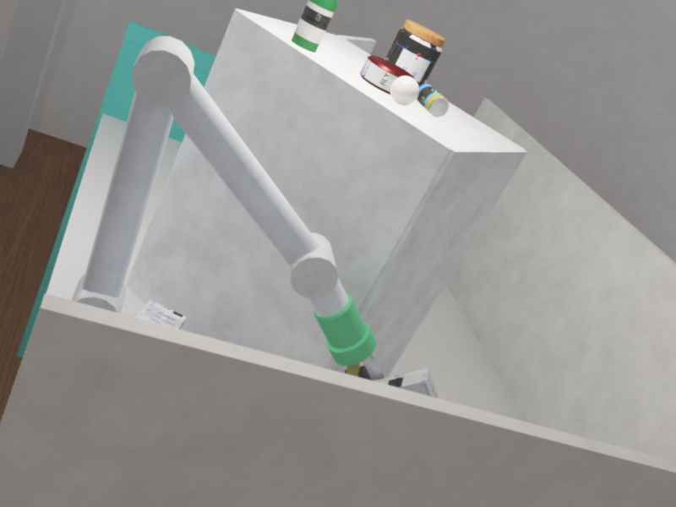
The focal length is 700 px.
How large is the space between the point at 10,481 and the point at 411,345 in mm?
1125

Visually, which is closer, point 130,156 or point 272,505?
point 272,505

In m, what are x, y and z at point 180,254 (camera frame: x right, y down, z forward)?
(-0.279, 0.002, 1.245)

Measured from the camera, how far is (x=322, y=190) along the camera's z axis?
1070mm

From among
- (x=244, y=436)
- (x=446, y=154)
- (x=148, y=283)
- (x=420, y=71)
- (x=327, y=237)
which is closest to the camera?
(x=244, y=436)

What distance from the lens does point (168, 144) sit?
2.01 metres

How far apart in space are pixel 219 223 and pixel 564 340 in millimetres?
822

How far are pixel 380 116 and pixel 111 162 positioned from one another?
97.3 cm

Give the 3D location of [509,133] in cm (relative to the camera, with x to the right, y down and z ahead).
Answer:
(48.8, -34.4, 200.8)

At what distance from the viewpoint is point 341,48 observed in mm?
1266

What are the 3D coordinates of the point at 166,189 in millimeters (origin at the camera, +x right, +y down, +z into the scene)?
(-304, -113, 1244)

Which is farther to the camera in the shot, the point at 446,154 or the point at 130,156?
the point at 446,154

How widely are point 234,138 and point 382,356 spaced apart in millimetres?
608

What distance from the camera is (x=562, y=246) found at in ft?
5.41

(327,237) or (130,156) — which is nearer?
(130,156)

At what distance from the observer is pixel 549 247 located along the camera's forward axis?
5.545 feet

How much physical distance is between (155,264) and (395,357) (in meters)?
0.49

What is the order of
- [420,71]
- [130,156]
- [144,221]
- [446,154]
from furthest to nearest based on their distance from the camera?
[144,221]
[420,71]
[446,154]
[130,156]

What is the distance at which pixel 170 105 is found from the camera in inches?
30.23

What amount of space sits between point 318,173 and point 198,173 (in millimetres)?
244

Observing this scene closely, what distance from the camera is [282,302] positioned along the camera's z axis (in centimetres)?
113.6

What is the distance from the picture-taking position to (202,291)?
1.23 metres

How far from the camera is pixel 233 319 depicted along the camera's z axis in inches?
47.11
